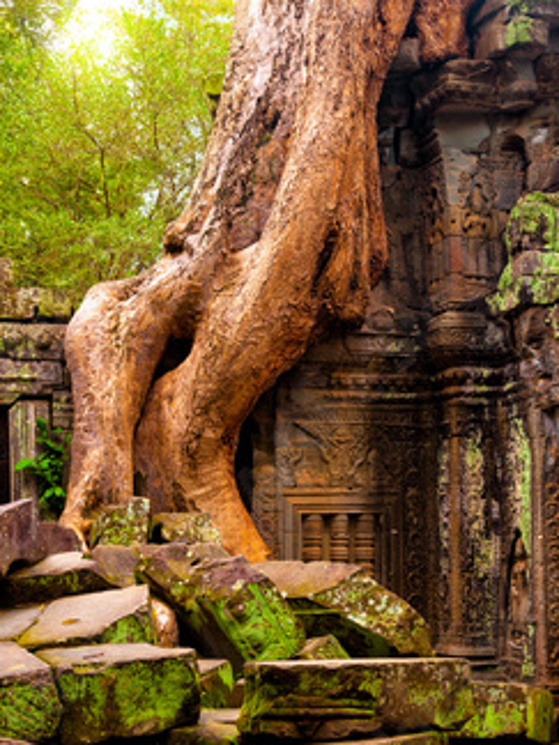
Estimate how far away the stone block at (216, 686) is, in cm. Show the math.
Edges: (216, 658), (216, 708)
Actual span ~ 19.6 cm
Apparent span = 708 - 658 = 50 px
Focal length ~ 1150 px
Distance = focal length * actual span / apparent span = 1150 * 19.6 / 50 = 450.8 cm
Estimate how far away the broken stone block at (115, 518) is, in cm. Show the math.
Edges: (92, 521), (150, 521)
Actual span ~ 32.4 cm
Apparent span = 150 - 92 = 58 px
Distance = focal length * actual span / apparent span = 1150 * 32.4 / 58 = 642.4 cm
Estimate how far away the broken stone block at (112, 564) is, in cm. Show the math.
Edges: (91, 558), (140, 558)
Actual span ~ 23.2 cm
Apparent span = 140 - 91 = 49 px
Distance = focal length * actual span / apparent span = 1150 * 23.2 / 49 = 544.5 cm
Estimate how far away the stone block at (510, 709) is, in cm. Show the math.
Edges: (455, 732), (551, 737)
Actual span ~ 38.2 cm
Apparent span = sqrt((551 - 455)**2 + (737 - 732)**2) = 96 px
Distance = focal length * actual span / apparent span = 1150 * 38.2 / 96 = 457.6 cm
